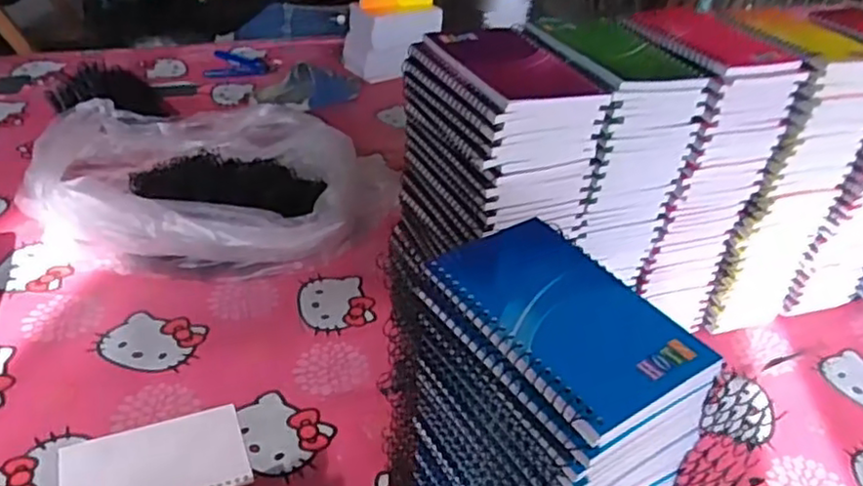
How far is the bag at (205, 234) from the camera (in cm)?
73.4
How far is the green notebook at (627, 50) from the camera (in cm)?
52.1
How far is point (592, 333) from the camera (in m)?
0.331
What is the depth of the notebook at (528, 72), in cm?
47.6
